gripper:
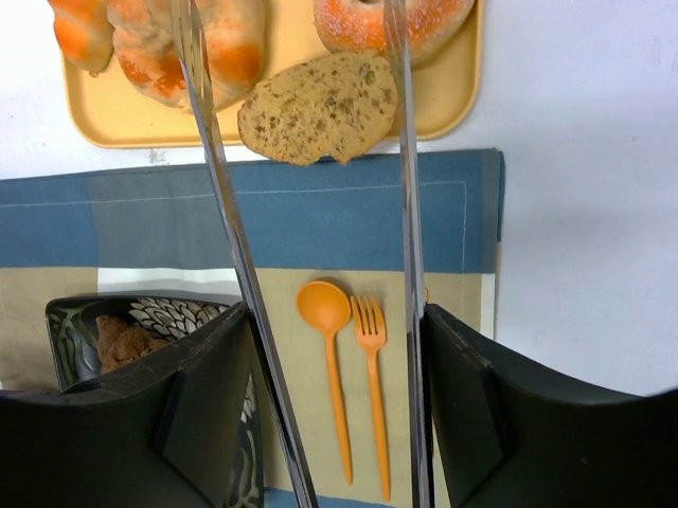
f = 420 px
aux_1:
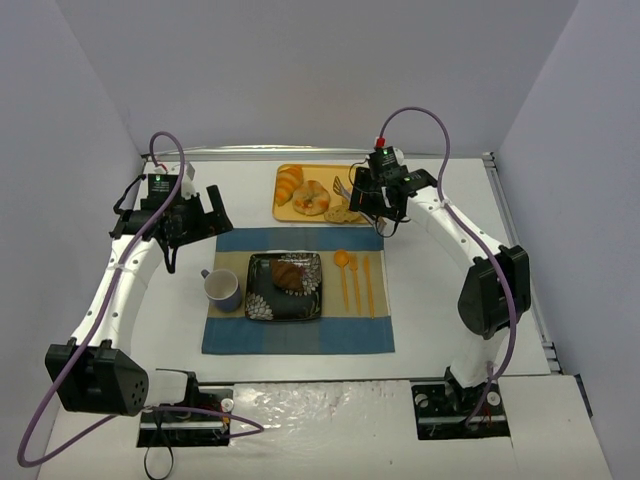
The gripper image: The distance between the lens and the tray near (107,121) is 328 millimeters.
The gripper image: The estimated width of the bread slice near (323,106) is 57 millimeters.
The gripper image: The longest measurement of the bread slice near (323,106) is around 104 millimeters.
